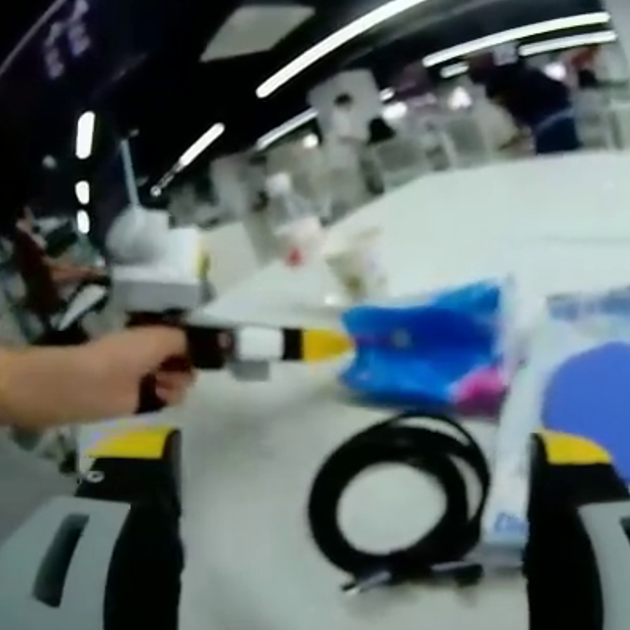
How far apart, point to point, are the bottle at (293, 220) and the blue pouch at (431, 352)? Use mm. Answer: 243 mm
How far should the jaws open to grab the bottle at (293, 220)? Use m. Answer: 0.057 m
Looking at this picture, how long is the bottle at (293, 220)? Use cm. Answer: 11.2 cm
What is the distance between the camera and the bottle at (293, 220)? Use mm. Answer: 400 mm
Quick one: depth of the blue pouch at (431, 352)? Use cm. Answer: 23.5 cm
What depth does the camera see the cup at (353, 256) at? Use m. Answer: 0.342 m
